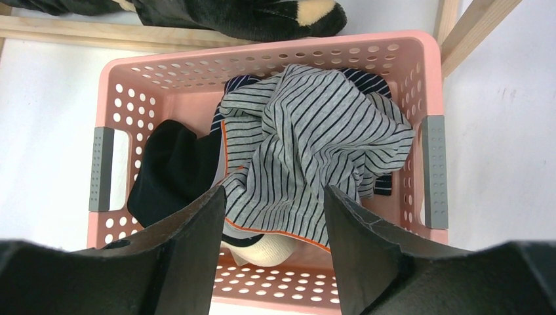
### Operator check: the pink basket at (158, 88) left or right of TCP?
left

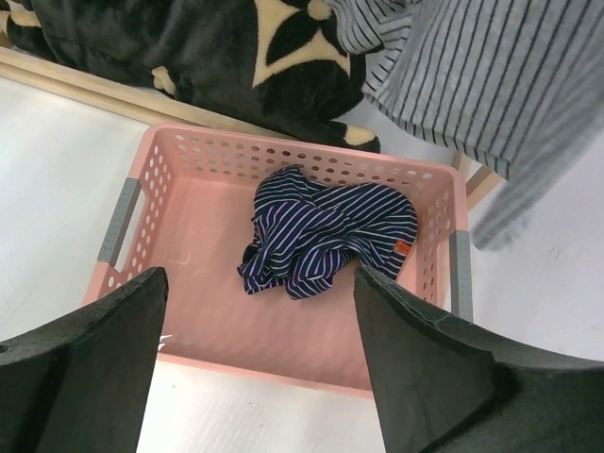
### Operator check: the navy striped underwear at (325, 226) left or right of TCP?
right

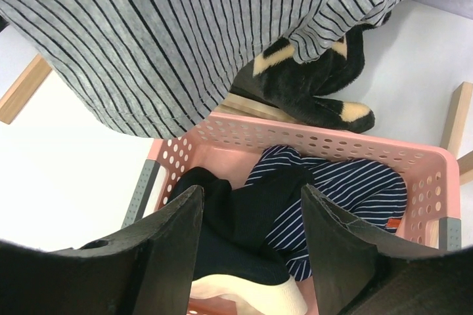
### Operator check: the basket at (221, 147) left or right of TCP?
left

